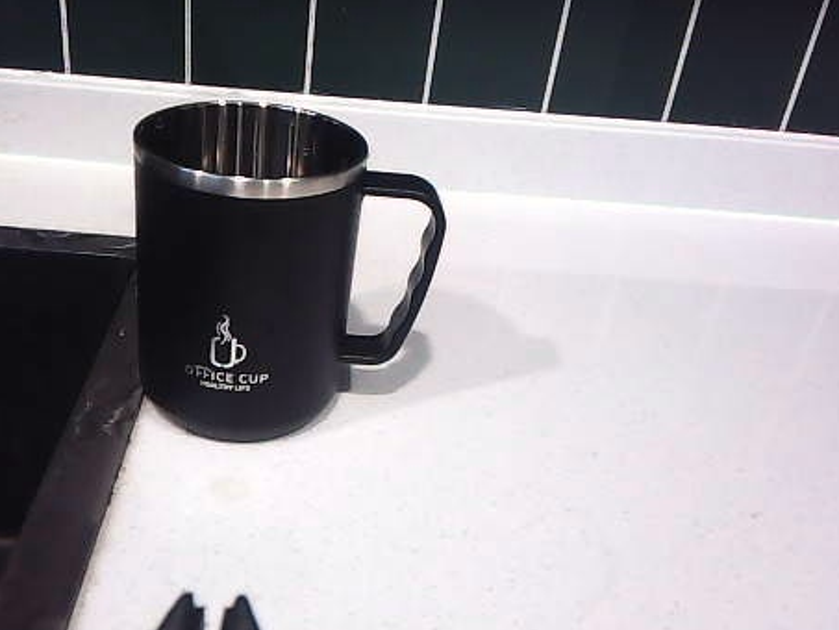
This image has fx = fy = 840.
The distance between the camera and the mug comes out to 27.1 cm.
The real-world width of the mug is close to 11.2 cm.
